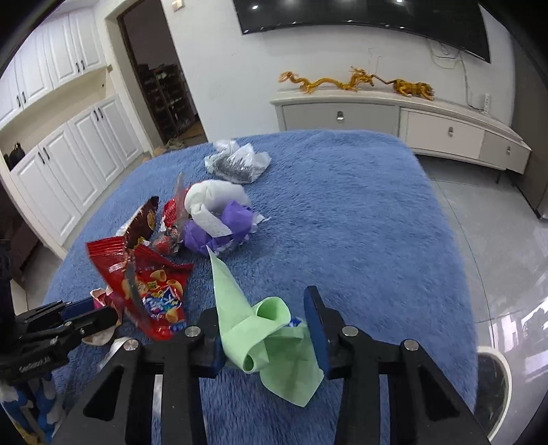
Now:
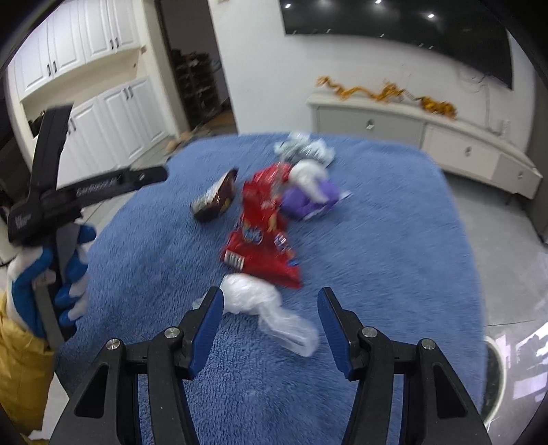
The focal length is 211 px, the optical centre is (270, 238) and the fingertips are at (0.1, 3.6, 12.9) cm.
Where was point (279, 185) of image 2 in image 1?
[181, 214]
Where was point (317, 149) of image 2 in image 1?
[242, 158]
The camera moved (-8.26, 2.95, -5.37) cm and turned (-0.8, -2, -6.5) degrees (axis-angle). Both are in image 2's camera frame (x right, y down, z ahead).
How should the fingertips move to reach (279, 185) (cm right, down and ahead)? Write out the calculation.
Same point in image 1: (181, 214)
Lens distortion: small
With the camera's turn undone = (181, 214) rotated by (0.8, 2, 6.5) degrees = (193, 202)
Parallax in x = 193 - 279 = -86 px
Pixels from centre = 193 - 270 = -77 px
Depth = (focal length · move right - pixels from centre · move ahead) / parallax = (211 · (-8.26) - (-77) · (-5.37)) / (-86) = (-1742.86 - 413.49) / (-86) = -2156.35 / (-86) = 25.1 cm
Right of the camera = (x - centre x) · depth / focal length = (279 - 270) · 25.1 / 211 = 1.1 cm
Down from the camera = (y - centre y) · depth / focal length = (185 - 238) · 25.1 / 211 = -6.3 cm
Offset = (right, down, depth) - fingertips = (1.1, -6.3, 25.1) - (0.1, 3.6, 12.9) = (1.0, -9.9, 12.2) cm
Between the fingers? no
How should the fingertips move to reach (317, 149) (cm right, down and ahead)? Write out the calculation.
Same point in image 1: (242, 158)
Lens distortion: too large to triangulate
Estimated depth ≈ 28.5 cm
Right of the camera ≈ 6.9 cm
Down from the camera ≈ -13.0 cm
Offset = (right, down, depth) - fingertips = (6.9, -13.0, 28.5) - (0.1, 3.6, 12.9) = (6.8, -16.6, 15.6) cm
Between the fingers? no
